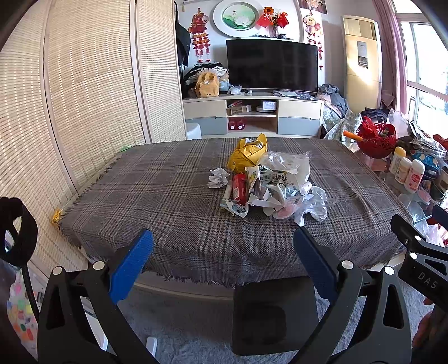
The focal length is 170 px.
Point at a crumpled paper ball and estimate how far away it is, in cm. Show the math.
Position in the image: (217, 178)
Endpoints: (209, 177), (227, 180)
Apparent size = sqrt((227 - 209)^2 + (180 - 177)^2) = 18 px
True size ≈ 4.6 cm
Distance from the camera = focal length * true size / apparent size = 170 * 4.6 / 18 = 43.4 cm
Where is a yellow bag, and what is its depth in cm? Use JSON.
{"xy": [246, 154], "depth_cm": 40.7}
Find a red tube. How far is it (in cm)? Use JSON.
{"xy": [239, 189], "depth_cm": 36.3}
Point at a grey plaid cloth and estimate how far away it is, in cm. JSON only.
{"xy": [157, 196], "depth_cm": 40.4}
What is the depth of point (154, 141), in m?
0.908
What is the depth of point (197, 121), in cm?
165.0
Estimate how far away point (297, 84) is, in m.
1.662
